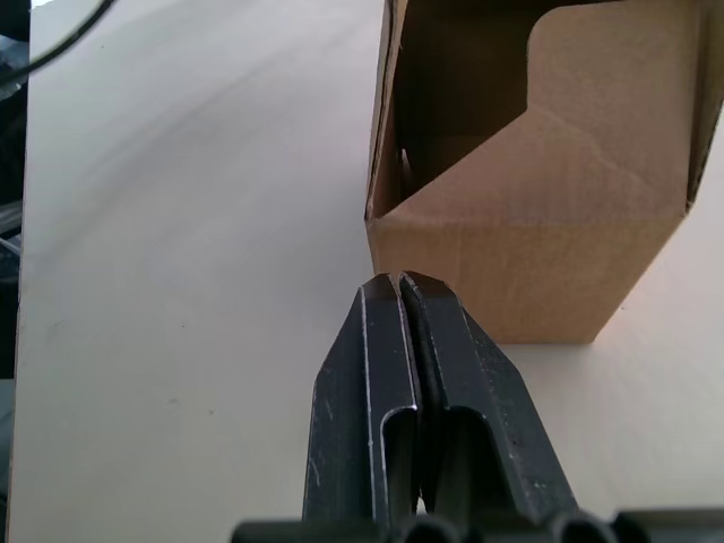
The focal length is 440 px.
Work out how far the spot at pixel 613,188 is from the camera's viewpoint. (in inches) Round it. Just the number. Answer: 4
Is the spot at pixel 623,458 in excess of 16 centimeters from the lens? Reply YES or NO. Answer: NO
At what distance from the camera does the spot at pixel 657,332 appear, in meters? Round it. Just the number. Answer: 0.14
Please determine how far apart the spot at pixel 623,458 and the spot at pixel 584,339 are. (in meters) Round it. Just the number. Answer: 0.03
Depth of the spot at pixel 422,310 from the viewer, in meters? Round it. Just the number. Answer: 0.07
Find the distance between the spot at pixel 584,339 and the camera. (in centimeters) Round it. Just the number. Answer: 14
